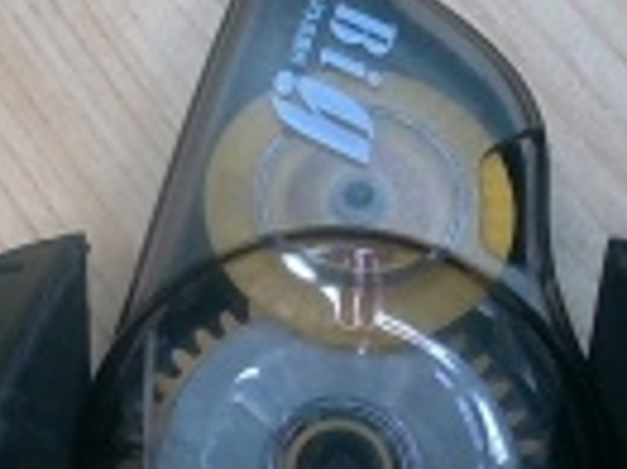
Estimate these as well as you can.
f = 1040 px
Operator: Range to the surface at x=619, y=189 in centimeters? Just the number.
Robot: 12.1
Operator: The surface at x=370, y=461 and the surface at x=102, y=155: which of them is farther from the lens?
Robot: surface at x=102, y=155
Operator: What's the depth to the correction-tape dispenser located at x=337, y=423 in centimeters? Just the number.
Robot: 8.2
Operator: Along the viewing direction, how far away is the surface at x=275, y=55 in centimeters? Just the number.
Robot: 9.5
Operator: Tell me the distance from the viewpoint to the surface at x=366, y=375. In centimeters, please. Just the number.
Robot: 8.3
